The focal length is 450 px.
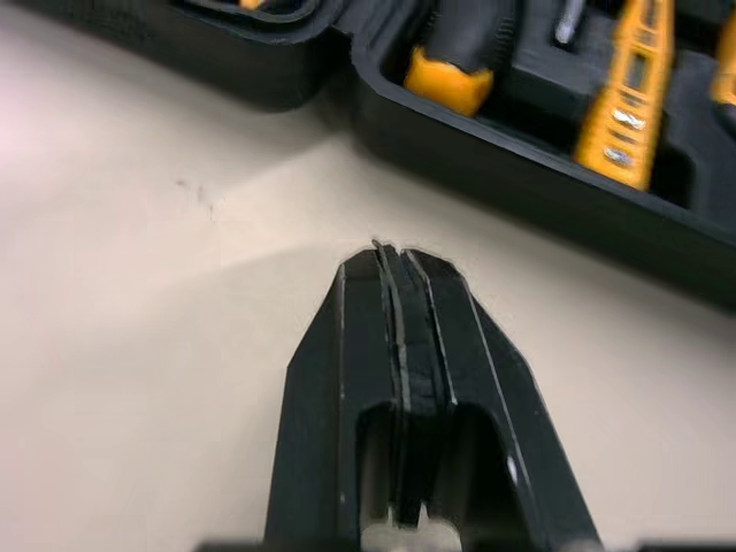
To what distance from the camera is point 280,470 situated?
2.05 inches

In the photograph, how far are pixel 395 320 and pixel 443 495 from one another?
2.6cm

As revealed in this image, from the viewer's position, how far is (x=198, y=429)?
0.100 meters

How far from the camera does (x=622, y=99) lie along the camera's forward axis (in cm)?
13.5

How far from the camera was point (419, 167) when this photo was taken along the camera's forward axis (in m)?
0.129

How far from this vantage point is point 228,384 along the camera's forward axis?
4.12 inches

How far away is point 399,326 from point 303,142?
0.281 feet

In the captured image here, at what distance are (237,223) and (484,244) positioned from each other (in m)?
0.067

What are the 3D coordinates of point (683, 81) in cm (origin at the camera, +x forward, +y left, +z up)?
(14.3, -10.1, 6.2)

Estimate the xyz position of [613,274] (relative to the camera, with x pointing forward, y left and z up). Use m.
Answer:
(0.122, -0.067, 0.000)

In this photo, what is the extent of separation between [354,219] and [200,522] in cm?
8.0

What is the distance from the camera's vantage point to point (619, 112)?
132 millimetres

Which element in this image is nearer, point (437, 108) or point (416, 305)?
point (416, 305)

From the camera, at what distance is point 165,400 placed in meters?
0.102

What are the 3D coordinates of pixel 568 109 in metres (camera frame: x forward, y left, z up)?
(0.134, -0.060, 0.049)

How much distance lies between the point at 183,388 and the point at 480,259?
80 mm

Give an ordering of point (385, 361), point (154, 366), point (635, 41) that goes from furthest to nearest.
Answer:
1. point (635, 41)
2. point (154, 366)
3. point (385, 361)

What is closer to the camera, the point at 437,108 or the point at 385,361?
the point at 385,361

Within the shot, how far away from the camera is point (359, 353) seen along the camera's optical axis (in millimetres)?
61

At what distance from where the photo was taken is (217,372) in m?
0.106

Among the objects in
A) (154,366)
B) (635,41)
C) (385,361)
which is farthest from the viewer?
(635,41)

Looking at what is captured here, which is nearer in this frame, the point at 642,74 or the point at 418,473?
the point at 418,473

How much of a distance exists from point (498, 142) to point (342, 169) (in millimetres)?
44
